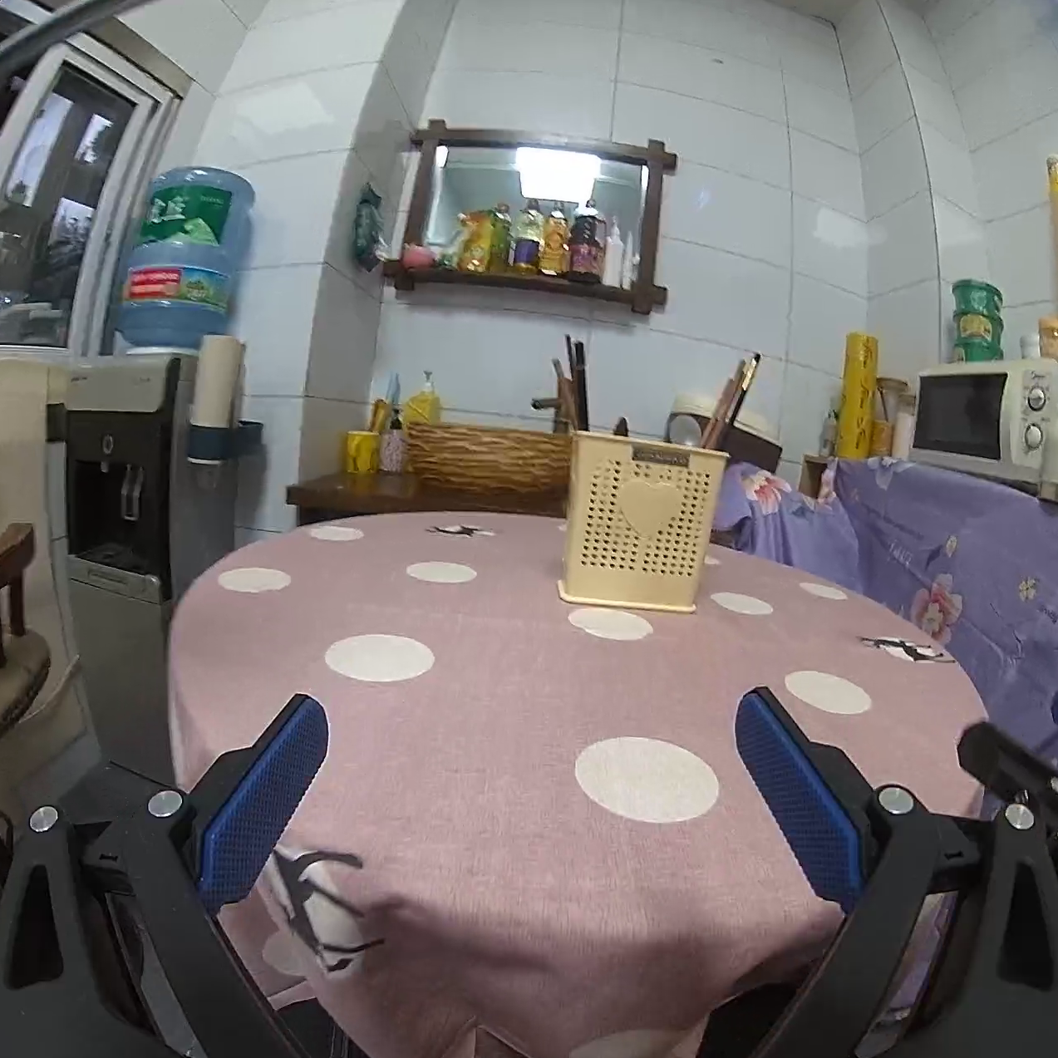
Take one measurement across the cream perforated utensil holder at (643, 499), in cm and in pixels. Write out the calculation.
Real size ~ 13.2 cm
Edge pixels: (568, 516), (710, 530)
Size in pixels = sqrt((710 - 568)**2 + (530 - 516)**2) = 143 px
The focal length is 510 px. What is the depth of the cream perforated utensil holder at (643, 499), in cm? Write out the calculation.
Distance from the camera = focal length * real size / size in pixels = 510 * 13.2 / 143 = 47.1 cm
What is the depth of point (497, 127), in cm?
113.7
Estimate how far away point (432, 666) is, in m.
0.314
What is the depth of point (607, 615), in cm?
44.0
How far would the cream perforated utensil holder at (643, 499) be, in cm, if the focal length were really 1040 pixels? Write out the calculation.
Distance from the camera = focal length * real size / size in pixels = 1040 * 13.2 / 143 = 96.0 cm
